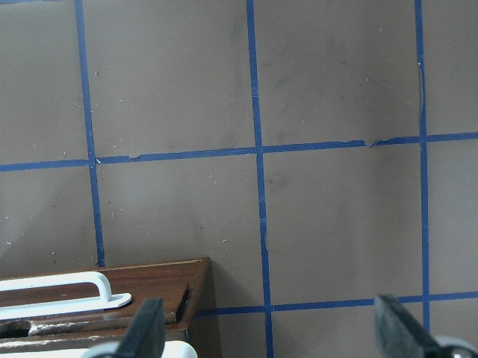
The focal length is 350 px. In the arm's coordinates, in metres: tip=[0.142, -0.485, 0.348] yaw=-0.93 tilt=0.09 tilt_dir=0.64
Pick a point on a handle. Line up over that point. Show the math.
Handle: at (105, 301)
Spot straight below the gripper: (251, 216)
Error right in the image ≈ -0.163 m
Error up in the image ≈ -0.074 m
Image right, in the arm's axes = (cos(yaw), sin(yaw)) = (cos(-0.93), sin(-0.93)) = (0.598, -0.802)
Image up, in the arm's axes = (-sin(yaw), cos(yaw)) = (0.802, 0.598)
Move = error right * image right + error up * image up = -0.163 * (0.598, -0.802) + (-0.074) * (0.802, 0.598) = (-0.157, 0.086) m
New position = tip + move = (0.142, -0.485) + (-0.157, 0.086) = (-0.015, -0.399) m
Length of the move = sqrt((-0.157)^2 + 0.086^2) = 0.179 m
Lined up before moving (within 0.02 m)? 0.179 >= 0.02, so no
